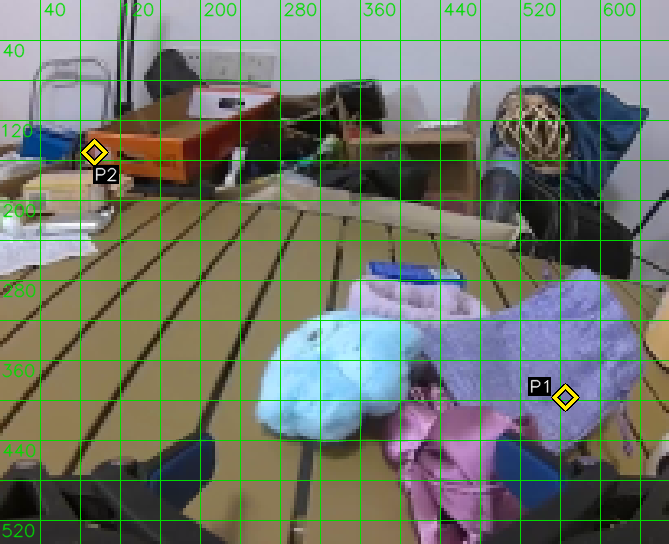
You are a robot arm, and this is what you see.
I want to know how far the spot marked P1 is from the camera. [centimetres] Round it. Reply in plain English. The estimated depth of the spot marked P1 from the camera is 22 cm.
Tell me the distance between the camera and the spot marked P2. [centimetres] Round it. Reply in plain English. From the viewpoint of this photo, the spot marked P2 is 68 cm away.
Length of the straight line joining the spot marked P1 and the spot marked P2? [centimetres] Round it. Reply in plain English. The Euclidean distance from the spot marked P1 to the spot marked P2 measures 78 cm.
